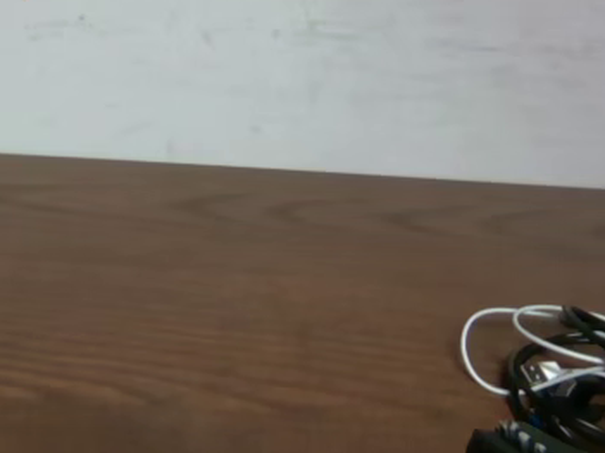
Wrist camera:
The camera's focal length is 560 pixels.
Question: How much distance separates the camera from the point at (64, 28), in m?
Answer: 0.531 metres

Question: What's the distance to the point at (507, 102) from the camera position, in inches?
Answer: 24.3 inches

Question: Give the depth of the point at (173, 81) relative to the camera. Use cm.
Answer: 56.8 centimetres

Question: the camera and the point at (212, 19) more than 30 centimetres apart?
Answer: yes

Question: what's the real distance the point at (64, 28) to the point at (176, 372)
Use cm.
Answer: 38.3 centimetres

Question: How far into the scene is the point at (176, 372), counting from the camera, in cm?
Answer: 32.8 centimetres

